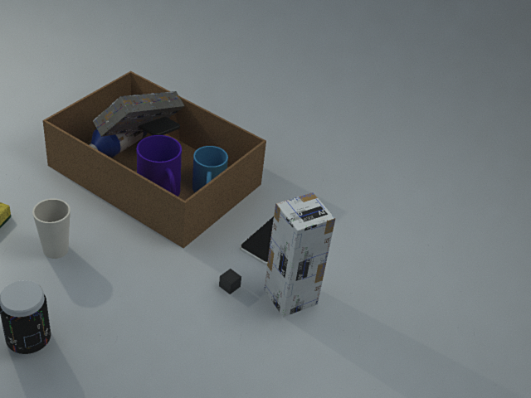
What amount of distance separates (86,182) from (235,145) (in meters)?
0.321

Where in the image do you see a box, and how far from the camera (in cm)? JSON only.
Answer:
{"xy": [298, 253], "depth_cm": 133.6}

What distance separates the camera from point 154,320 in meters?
1.407

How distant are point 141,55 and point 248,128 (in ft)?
1.312

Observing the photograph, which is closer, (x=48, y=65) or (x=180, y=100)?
(x=180, y=100)

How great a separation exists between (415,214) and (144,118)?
1.997ft

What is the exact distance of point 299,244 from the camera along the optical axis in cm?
132.1

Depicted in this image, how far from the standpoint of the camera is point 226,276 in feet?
4.801

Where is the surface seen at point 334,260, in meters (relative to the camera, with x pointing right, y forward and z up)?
(0.137, 1.562, -0.122)

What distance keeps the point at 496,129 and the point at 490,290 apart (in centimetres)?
56.1

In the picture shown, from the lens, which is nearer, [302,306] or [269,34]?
[302,306]

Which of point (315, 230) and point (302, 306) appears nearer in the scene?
point (315, 230)

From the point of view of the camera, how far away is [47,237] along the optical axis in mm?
1450

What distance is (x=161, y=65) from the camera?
80.00 inches

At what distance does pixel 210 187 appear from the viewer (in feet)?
5.001

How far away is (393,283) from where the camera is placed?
1.529 meters

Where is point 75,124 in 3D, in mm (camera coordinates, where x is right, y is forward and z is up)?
(-410, 1701, 160)

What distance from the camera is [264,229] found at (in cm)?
159.8
